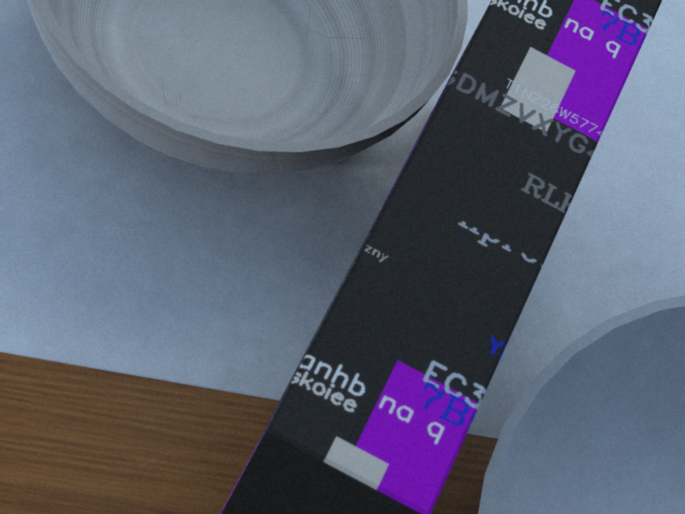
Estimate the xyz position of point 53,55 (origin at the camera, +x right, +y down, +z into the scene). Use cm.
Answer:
(-7.7, -5.3, 53.6)

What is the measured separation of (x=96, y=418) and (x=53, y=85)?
0.105 metres

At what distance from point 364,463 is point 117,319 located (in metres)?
0.130

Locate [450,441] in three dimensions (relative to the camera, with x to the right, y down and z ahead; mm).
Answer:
(23, 40, 437)

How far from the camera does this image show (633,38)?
0.513 metres

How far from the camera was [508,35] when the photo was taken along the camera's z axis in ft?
1.646

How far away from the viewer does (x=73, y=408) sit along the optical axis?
521mm

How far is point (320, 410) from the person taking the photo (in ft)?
1.419

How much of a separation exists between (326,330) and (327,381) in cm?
1.2

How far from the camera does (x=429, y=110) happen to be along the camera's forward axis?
60.4 cm

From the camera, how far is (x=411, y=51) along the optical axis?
58.4cm

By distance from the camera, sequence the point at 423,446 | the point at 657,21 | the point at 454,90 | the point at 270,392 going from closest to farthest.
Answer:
the point at 423,446 → the point at 454,90 → the point at 270,392 → the point at 657,21

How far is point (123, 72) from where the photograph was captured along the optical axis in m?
0.575

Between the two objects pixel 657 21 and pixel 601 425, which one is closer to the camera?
pixel 601 425

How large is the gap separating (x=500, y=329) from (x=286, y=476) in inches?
2.35

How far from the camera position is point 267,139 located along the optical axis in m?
0.576

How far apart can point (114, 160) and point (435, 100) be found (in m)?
0.103

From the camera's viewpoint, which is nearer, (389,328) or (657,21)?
(389,328)

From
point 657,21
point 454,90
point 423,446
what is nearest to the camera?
point 423,446

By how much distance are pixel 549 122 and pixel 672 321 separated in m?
0.080

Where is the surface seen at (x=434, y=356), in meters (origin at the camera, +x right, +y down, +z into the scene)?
(0.020, 0.022, 0.447)

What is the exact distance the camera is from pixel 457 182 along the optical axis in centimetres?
47.4

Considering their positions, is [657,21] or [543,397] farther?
[657,21]
